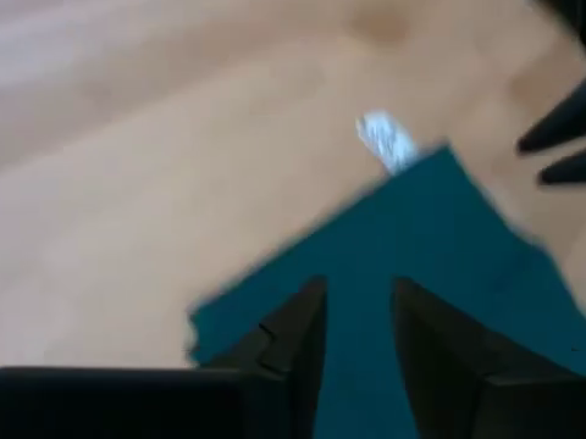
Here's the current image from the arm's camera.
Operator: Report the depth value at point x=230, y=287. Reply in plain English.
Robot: Measured from the camera, point x=230, y=287 is 9.0in away.
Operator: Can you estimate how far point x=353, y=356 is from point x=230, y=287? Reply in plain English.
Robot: As the crow flies, point x=230, y=287 to point x=353, y=356 is 3.3in.
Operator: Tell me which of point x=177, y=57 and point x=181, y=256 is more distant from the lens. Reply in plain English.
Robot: From the camera's viewpoint, the farther of point x=177, y=57 and point x=181, y=256 is point x=177, y=57.
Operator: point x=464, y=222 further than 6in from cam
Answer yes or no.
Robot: yes
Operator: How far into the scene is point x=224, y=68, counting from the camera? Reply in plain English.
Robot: From where the picture was taken, point x=224, y=68 is about 11.5in away.
